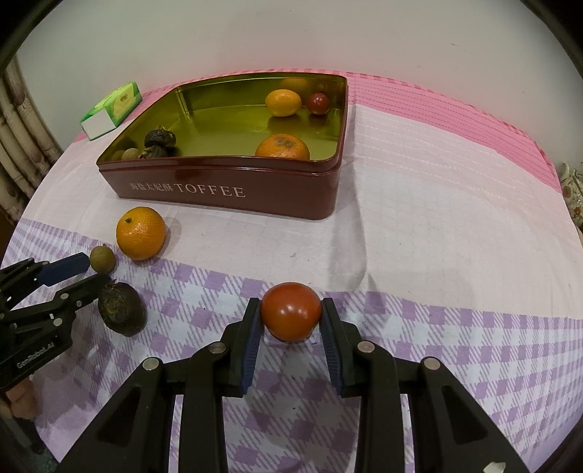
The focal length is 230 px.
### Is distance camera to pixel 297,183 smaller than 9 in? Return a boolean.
True

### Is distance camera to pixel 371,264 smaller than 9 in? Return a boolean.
True

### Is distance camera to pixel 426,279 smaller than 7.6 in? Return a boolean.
True

